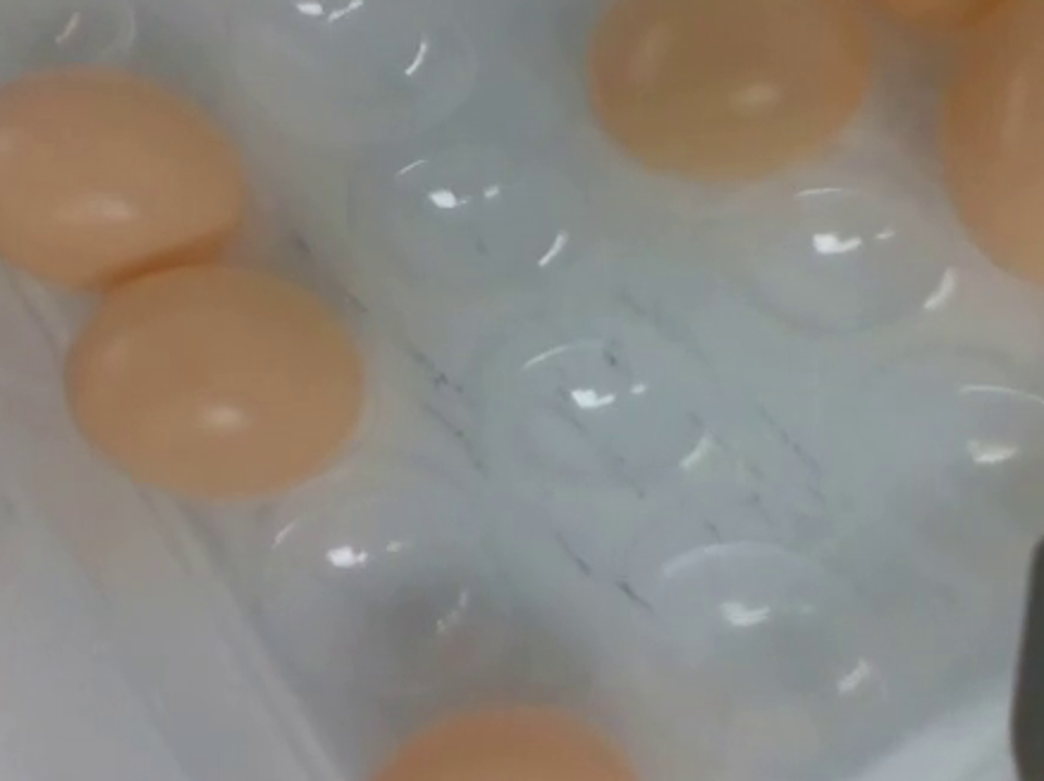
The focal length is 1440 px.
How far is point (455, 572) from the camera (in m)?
0.290
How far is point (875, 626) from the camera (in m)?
0.283
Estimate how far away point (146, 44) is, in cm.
31.1
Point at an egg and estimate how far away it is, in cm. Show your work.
Pixel: (89, 175)
Edges: (69, 70), (121, 279)
Apparent size = √((121 − 69)² + (279 − 70)²) = 215 px
Physical size ≈ 4.2 cm
Distance from the camera = focal length × physical size / apparent size = 1440 × 4.2 / 215 = 28.1 cm
